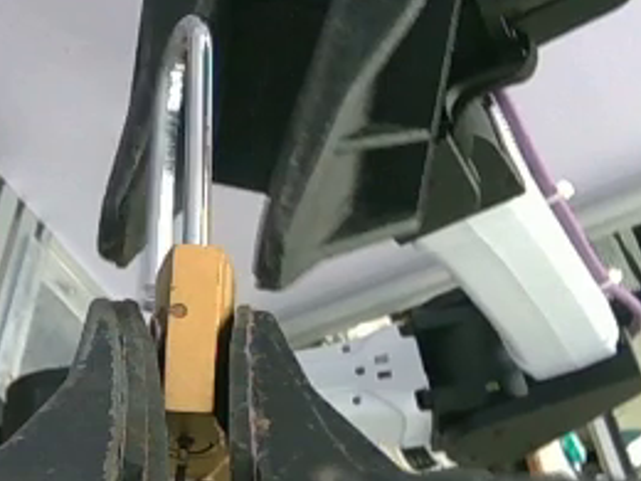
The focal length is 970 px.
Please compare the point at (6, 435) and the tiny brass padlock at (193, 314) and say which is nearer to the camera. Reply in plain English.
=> The tiny brass padlock at (193, 314) is closer.
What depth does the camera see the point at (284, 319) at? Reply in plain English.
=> Maybe 99.5 cm.
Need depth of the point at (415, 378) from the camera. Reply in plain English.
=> The point at (415, 378) sits about 54.4 cm away.
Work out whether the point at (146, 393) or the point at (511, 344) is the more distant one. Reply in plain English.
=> The point at (511, 344).
